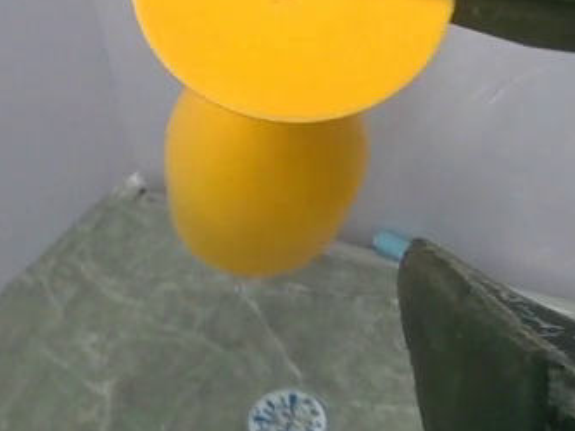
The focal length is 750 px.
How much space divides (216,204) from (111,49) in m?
0.655

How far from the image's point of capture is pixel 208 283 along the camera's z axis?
31.25 inches

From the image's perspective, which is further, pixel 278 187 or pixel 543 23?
pixel 278 187

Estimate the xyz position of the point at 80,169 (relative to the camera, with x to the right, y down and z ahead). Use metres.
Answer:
(-0.251, -0.055, 0.881)

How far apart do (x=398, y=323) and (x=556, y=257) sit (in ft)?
0.566

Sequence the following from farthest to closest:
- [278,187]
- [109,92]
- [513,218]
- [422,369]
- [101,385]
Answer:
[109,92] > [513,218] > [101,385] > [278,187] > [422,369]

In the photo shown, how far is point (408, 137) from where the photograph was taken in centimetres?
75.0

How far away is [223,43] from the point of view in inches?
6.49

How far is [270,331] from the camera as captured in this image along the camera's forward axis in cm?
73.5

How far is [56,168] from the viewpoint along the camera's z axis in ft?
2.766

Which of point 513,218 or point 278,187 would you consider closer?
point 278,187

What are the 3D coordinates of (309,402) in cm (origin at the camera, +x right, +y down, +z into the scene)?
(1.5, 14.1, 58.0)

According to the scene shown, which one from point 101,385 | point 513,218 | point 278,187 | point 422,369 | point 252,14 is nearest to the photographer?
point 422,369

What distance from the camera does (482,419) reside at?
0.108 metres

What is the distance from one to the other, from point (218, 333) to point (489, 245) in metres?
0.291

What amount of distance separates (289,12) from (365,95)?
0.026m

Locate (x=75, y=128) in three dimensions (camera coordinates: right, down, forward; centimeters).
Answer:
(-25.1, -10.3, 85.4)

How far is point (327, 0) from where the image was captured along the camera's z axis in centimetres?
17.0

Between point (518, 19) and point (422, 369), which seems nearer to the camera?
point (422, 369)

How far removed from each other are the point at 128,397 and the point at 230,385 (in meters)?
0.094

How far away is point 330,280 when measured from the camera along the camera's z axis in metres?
0.784

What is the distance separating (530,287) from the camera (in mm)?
798

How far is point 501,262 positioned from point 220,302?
0.293 meters
